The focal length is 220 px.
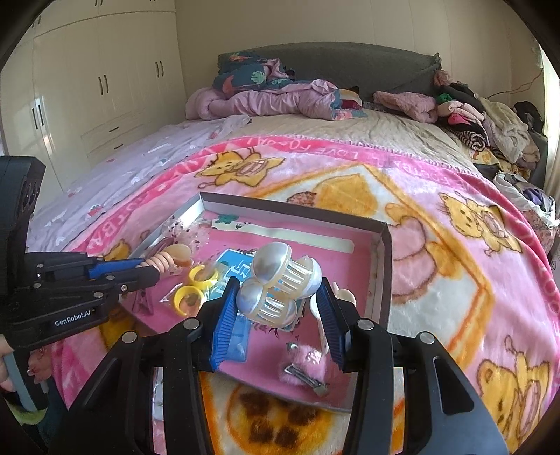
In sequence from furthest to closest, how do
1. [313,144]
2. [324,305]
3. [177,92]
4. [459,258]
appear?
[177,92]
[313,144]
[459,258]
[324,305]

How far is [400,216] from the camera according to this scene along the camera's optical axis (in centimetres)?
32.5

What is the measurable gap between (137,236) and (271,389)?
1.080ft

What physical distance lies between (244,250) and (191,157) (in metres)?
0.42

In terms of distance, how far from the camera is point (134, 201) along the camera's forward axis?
43.2 centimetres

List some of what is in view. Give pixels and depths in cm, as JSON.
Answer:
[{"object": "bed", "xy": [350, 147], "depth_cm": 58.8}, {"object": "grey headboard", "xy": [350, 61], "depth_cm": 131.5}]

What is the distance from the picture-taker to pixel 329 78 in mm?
1482

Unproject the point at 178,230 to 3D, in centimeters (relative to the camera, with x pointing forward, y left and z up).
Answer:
(28.1, 14.1, 0.0)

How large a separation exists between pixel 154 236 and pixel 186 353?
261mm

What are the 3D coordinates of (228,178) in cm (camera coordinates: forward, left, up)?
(46.8, 11.2, 11.6)

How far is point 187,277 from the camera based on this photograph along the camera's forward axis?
0.772ft

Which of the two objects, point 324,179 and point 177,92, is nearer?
point 324,179

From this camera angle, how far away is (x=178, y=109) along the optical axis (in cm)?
227.0

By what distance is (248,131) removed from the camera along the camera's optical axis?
0.90 meters

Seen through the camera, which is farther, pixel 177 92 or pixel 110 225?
pixel 177 92

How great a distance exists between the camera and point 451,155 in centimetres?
60.5

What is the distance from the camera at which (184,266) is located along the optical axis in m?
0.19

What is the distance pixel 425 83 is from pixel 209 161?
181.6cm
